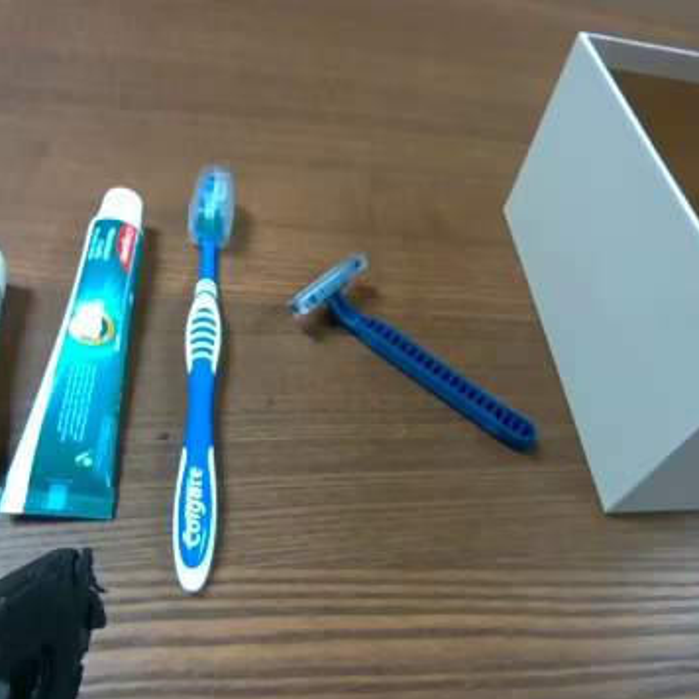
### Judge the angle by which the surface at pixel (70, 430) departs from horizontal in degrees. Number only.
9

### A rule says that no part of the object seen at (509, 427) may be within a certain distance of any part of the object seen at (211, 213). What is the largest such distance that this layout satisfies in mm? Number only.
28

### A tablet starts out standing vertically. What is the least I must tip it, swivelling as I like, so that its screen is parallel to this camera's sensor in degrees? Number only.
51

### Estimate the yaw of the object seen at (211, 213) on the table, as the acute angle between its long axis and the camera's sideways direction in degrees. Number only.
84

